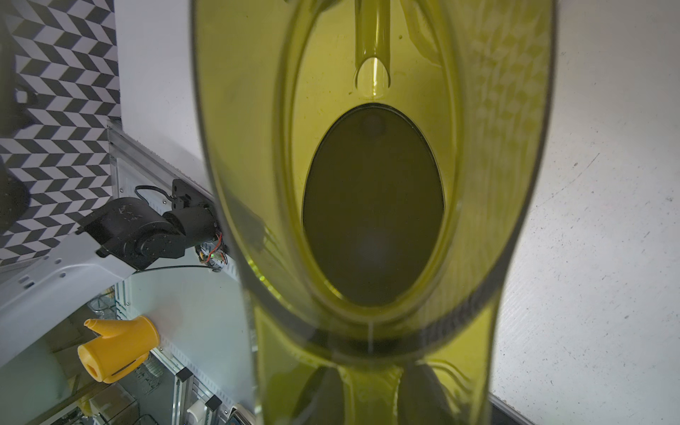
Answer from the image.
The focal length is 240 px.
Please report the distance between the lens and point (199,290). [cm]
51.4
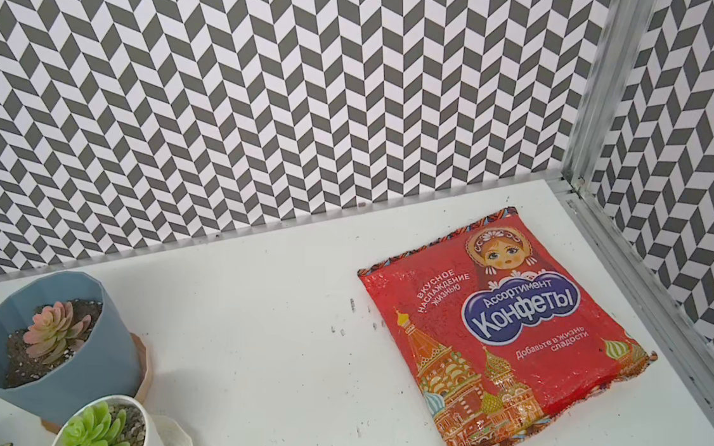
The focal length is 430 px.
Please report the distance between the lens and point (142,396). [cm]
44.3
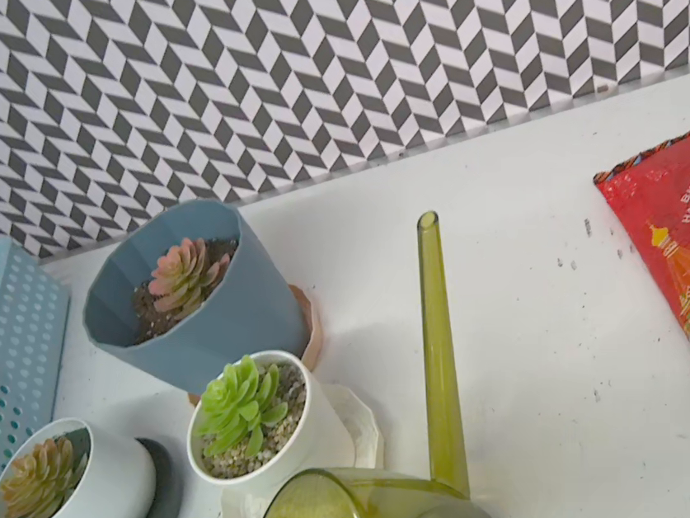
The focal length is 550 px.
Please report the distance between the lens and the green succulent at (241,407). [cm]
37.9
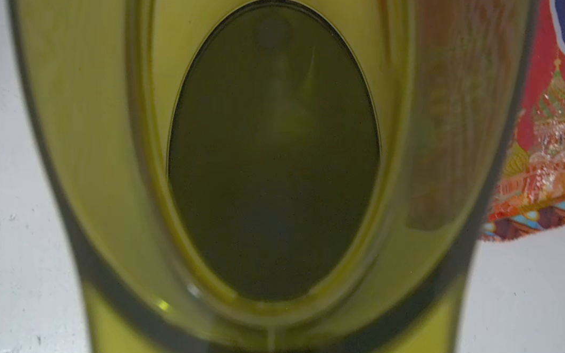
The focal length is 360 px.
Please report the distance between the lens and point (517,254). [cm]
25.0
